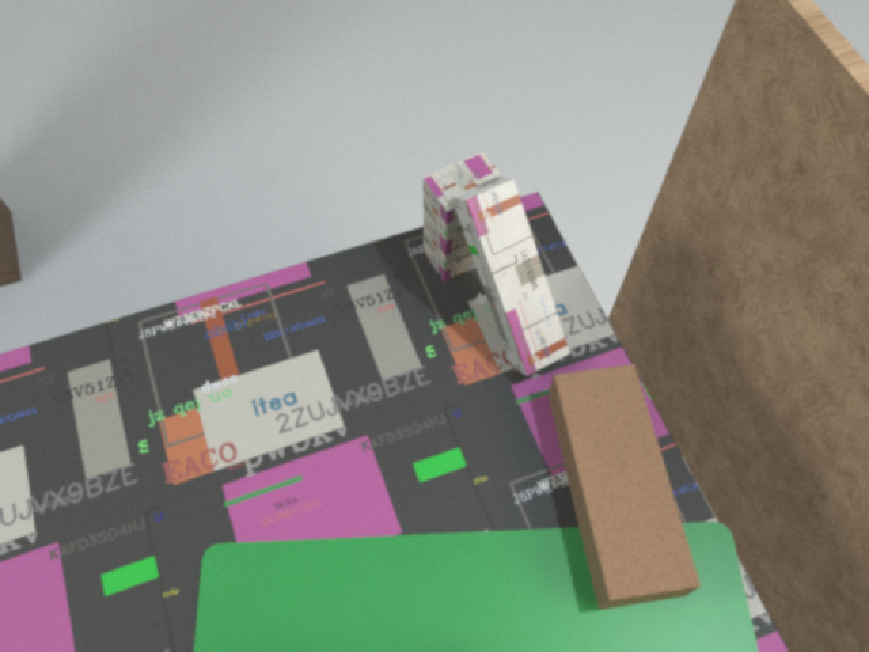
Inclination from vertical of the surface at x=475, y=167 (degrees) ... 90
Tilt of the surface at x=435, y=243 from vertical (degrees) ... 0
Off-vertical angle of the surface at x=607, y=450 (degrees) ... 90
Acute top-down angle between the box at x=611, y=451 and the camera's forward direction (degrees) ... 9
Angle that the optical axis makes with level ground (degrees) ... 61
